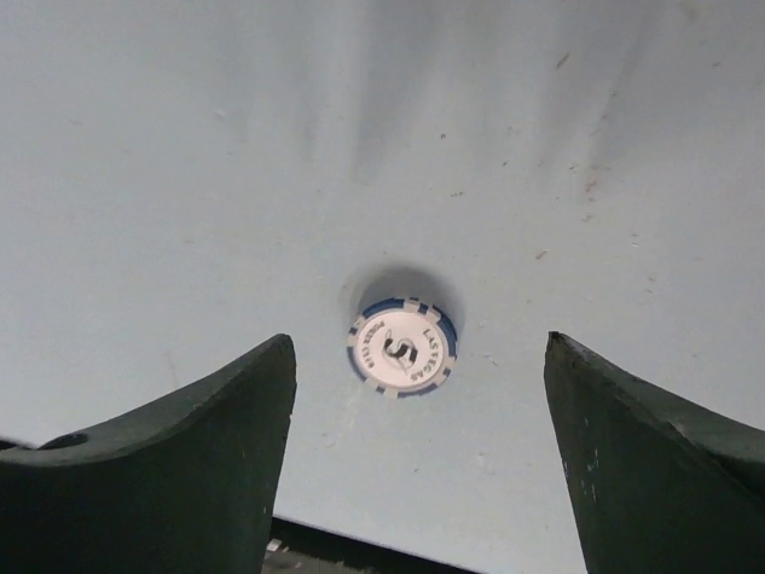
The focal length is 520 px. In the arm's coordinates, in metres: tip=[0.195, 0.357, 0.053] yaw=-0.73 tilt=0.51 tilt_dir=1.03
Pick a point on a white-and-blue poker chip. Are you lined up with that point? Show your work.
White-and-blue poker chip: pixel (400, 343)
Where the gripper would land: (432, 288)
Error right in the picture ≈ -0.011 m
Error up in the picture ≈ -0.019 m
Picture right, in the arm's axes = (cos(yaw), sin(yaw)) = (cos(-0.73), sin(-0.73)) = (0.745, -0.667)
Picture up, in the arm's axes = (-sin(yaw), cos(yaw)) = (0.667, 0.745)
Move = error right × picture right + error up × picture up = -0.011 × (0.745, -0.667) + (-0.019) × (0.667, 0.745) = (-0.021, -0.007) m
Goal = tip + move = (0.195, 0.357) + (-0.021, -0.007) = (0.174, 0.350) m
Distance to move = √((-0.021)² + (-0.007)²) = 0.022 m
Lined up (within 0.02 m)? 0.022 ≥ 0.02, so no
